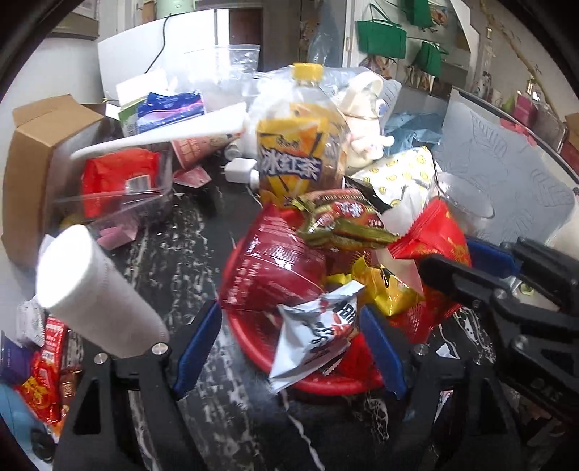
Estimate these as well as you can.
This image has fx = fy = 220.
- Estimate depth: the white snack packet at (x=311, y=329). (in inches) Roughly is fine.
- 5 in.
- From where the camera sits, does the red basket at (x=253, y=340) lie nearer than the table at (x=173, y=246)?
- Yes.
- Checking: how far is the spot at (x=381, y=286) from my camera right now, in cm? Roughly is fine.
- 15 cm.
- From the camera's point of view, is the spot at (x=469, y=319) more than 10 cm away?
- Yes.
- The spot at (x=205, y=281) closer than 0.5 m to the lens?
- Yes.
